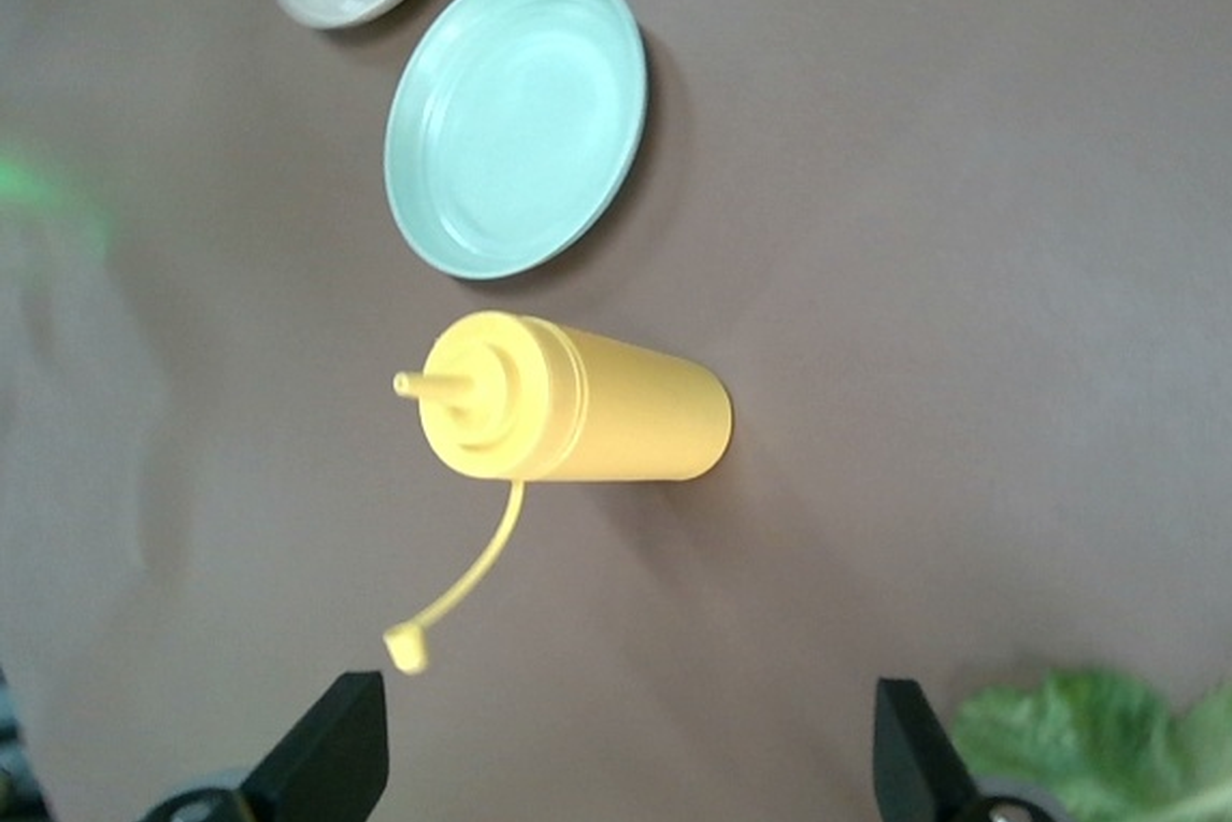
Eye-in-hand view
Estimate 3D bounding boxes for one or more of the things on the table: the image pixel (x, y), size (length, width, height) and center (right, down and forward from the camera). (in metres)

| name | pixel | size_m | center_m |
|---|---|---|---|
| yellow squeeze bottle | [514, 399] | [0.132, 0.049, 0.184] | [-0.010, 0.037, 0.367] |

